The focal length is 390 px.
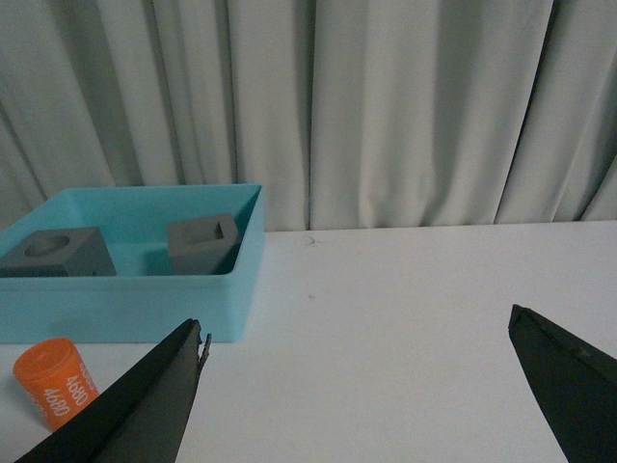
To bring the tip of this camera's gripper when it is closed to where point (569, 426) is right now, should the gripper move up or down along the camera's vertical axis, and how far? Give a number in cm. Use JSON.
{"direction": "down", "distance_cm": 1.8}

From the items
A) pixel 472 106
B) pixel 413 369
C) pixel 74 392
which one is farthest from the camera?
pixel 472 106

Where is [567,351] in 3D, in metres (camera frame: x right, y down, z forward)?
(0.054, 0.024, 0.080)

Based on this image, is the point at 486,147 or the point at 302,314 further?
the point at 486,147

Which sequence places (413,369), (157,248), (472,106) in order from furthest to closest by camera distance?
(157,248), (472,106), (413,369)

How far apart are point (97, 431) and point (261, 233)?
1.704 feet

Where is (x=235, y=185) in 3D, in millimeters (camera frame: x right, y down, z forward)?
(-111, -76, 581)

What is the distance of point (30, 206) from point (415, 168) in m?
0.636

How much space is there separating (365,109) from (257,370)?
14.75 inches

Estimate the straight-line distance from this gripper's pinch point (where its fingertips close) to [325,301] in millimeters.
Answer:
414

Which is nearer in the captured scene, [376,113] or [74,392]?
[74,392]

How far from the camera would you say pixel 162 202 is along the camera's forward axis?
1.954ft

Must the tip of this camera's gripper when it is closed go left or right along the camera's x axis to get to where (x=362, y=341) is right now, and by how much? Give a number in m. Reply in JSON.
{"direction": "right", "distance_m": 0.054}

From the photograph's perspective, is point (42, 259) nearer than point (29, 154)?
Yes

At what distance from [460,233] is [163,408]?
0.637m

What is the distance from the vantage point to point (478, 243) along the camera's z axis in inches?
24.39

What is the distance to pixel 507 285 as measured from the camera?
0.526m

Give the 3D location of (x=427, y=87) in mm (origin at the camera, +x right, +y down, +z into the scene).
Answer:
(169, -212, 544)

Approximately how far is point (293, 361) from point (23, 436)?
0.263 m

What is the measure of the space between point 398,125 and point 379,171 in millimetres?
78

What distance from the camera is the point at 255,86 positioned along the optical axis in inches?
20.83

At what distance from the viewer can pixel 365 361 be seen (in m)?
0.423

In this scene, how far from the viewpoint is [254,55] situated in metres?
0.508

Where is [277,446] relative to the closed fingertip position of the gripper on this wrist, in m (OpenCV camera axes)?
(-0.036, 0.166, 0.243)

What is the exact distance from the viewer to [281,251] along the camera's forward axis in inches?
24.11

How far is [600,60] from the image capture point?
0.503 m

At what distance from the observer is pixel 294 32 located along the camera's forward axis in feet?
1.672
